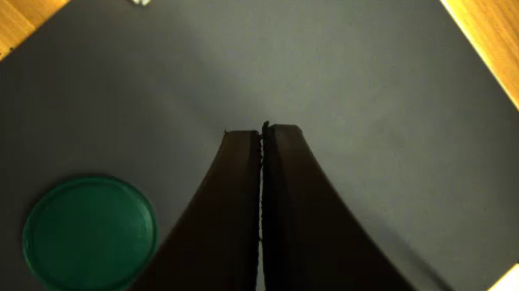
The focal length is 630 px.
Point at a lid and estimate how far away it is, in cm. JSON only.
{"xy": [90, 234], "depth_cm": 37.3}
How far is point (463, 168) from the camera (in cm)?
41.7
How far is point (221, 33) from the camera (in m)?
0.38
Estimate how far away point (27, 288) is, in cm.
37.7
